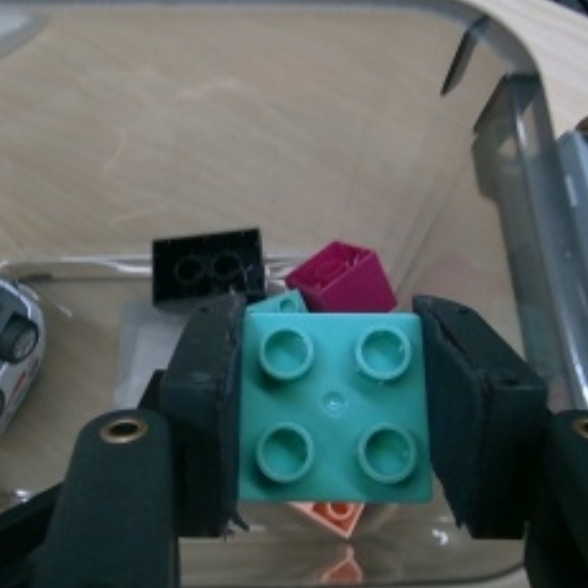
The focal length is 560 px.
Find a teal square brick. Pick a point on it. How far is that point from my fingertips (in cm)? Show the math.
Where the fingertips would meet: pixel (325, 335), depth ≈ 11.2 cm
Teal square brick: pixel (332, 441), depth ≈ 9.1 cm
Forward = object depth - fingertip depth = 9.1 - 11.2 = -2.1 cm
Right of the fingertips ≈ 0.0 cm
Down from the fingertips ≈ 1.6 cm
Distance = √(forward² + right² + down²) = √((-2.1)² + 0.0² + 1.6²) = 2.6 cm
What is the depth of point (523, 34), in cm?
33.2
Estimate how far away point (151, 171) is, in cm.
29.2
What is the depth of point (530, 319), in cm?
12.8
